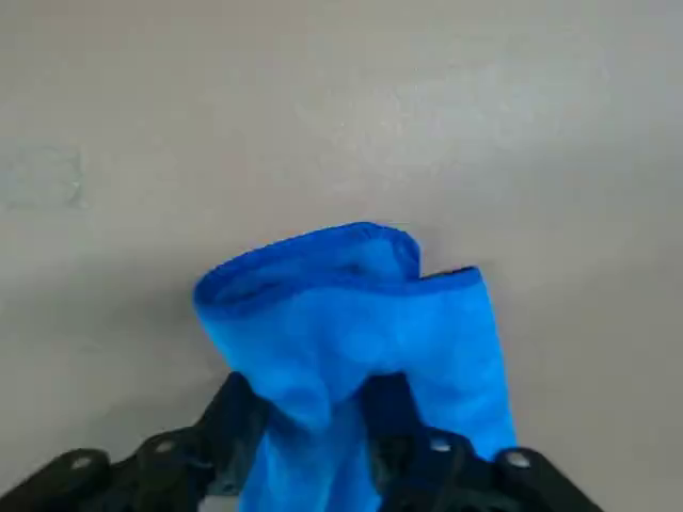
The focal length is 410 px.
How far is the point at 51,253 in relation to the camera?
157 millimetres

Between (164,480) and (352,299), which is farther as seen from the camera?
(352,299)

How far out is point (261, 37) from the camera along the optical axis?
0.507 ft

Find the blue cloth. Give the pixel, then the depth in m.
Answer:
(358, 341), 0.132 m

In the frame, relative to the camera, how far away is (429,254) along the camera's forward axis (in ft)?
0.553

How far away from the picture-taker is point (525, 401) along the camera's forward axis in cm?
18.0

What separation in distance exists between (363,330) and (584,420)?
124mm

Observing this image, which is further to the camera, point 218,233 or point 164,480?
point 218,233

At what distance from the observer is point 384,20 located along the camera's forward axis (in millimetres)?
157

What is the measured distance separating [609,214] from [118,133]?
20.0cm

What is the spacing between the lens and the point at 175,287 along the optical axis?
162mm

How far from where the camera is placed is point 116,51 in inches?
5.95

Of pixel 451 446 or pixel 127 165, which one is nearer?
pixel 451 446

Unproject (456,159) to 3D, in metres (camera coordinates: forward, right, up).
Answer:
(0.165, 0.045, 0.041)

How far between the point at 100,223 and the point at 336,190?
0.301ft

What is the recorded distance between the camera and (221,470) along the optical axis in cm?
9.7

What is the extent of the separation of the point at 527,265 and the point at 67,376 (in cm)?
19.3

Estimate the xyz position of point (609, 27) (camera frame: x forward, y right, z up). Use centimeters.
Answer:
(16.4, 10.6, 9.4)
